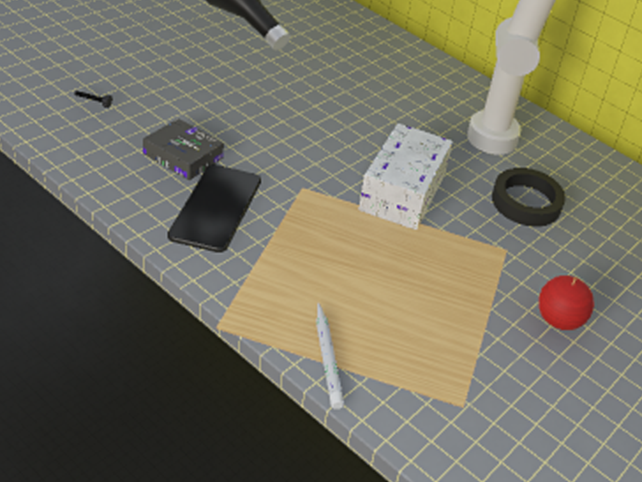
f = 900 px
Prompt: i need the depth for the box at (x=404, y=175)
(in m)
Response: 1.20 metres

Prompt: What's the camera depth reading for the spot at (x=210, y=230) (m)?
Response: 1.16 metres

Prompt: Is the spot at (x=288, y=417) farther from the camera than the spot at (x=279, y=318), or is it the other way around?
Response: the spot at (x=288, y=417)

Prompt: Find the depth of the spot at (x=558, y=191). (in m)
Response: 1.27 metres

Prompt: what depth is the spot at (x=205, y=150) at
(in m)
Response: 1.25 metres

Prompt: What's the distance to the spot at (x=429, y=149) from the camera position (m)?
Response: 1.24 metres

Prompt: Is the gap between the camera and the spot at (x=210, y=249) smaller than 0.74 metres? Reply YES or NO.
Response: NO

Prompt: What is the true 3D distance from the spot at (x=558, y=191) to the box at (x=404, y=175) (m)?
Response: 0.24 metres

